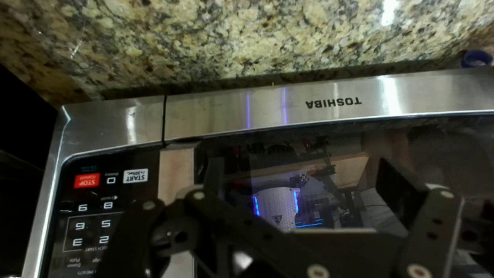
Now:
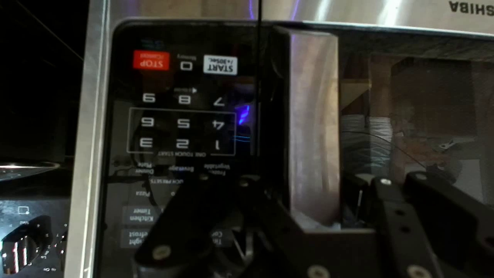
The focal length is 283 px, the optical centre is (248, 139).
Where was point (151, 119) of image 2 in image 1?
[82, 223]
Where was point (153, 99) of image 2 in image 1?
[85, 208]
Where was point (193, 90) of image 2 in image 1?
[115, 197]
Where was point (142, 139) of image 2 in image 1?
[74, 240]
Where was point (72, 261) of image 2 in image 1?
out of view
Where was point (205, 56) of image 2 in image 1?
[125, 171]
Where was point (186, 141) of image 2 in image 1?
[107, 237]
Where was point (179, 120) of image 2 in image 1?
[103, 221]
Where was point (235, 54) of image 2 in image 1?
[147, 166]
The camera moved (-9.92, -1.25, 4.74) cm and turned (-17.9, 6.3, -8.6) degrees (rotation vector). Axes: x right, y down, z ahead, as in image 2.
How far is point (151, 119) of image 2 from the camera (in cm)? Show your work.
Same point in image 1: (82, 223)
Lens distortion: small
Without the rotation = (82, 223) rotated by (17.9, -6.3, 8.6) degrees = (38, 106)
Disparity in x = 38 - 151 = -113 px
Pixels from centre = 38 - 248 = -210 px
Depth = (focal length * move right - pixels from centre * move ahead) / disparity = (283 * (-9.92) - (-210) * 4.74) / (-113) = (-2807.36 - (-995.4)) / (-113) = -1811.96 / (-113) = 16.0 cm
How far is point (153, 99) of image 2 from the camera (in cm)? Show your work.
Same point in image 1: (85, 208)
Lens distortion: small
Without the rotation = (85, 208) rotated by (17.9, -6.3, 8.6) degrees = (41, 91)
Disparity in x = 41 - 153 = -112 px
Pixels from centre = 41 - 248 = -207 px
Depth = (focal length * move right - pixels from centre * move ahead) / disparity = (283 * (-9.92) - (-207) * 4.74) / (-112) = (-2807.36 - (-981.18)) / (-112) = -1826.18 / (-112) = 16.3 cm
